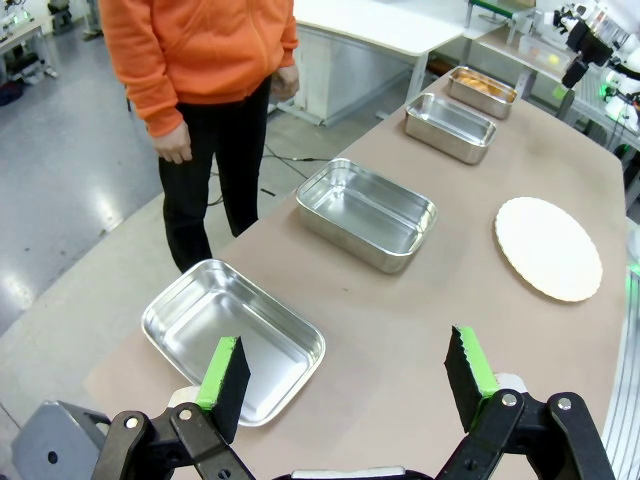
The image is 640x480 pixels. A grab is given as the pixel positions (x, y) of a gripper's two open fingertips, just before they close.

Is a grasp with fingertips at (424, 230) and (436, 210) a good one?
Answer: No

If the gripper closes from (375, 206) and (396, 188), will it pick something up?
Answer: Yes

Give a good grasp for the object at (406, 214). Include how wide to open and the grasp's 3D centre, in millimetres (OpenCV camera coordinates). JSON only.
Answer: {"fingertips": [[401, 241], [430, 260]], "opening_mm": 50, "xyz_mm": [135, 8, 494]}

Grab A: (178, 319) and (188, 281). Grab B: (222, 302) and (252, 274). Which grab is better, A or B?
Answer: B

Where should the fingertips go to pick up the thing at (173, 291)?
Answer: [[186, 393], [203, 375]]

